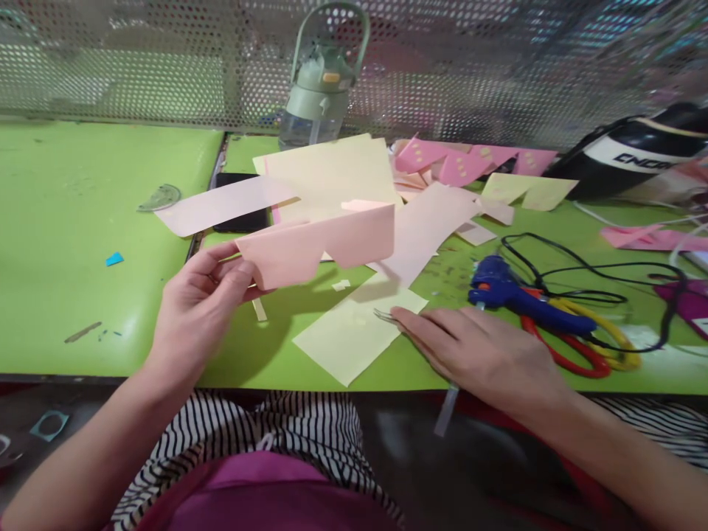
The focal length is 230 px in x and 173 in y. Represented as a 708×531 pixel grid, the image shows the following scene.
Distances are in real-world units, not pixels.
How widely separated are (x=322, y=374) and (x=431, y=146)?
477 mm

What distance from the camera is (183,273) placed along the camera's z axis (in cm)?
13.9

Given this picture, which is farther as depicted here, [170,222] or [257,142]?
[257,142]

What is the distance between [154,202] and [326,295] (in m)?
0.299

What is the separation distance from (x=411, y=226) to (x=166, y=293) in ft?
1.146

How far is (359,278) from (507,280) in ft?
0.572

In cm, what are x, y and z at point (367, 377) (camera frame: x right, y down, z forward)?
(1.0, 14.2, 24.6)

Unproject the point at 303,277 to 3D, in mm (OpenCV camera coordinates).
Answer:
(-41, 14, 198)

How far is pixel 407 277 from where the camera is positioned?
1.136ft

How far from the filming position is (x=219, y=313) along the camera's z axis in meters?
0.137

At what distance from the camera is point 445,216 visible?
0.427 metres

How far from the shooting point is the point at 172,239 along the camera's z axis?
0.788 feet

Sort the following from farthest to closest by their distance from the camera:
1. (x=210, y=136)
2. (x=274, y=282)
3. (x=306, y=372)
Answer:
(x=210, y=136) → (x=306, y=372) → (x=274, y=282)

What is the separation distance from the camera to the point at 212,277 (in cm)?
16.3

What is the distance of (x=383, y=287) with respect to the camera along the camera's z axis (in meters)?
0.324

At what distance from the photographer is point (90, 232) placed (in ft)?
0.650

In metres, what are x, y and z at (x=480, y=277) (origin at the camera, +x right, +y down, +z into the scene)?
(0.144, 0.020, 0.374)

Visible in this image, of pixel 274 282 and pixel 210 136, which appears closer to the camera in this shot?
pixel 274 282

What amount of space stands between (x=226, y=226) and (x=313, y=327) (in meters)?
0.208

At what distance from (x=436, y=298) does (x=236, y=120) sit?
21.50 inches

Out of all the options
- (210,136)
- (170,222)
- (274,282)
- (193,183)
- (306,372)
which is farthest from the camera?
(210,136)

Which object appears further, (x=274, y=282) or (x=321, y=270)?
(x=321, y=270)

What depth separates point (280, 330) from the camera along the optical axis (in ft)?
0.775
